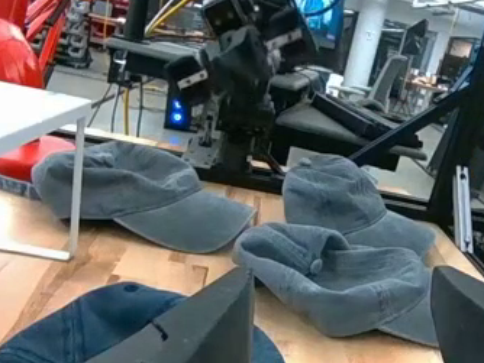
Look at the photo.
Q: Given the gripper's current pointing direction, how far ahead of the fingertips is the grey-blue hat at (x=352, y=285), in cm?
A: 34.4 centimetres
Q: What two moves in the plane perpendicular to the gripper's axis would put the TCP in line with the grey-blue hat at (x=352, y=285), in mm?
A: Right 43 millimetres, then down 197 millimetres
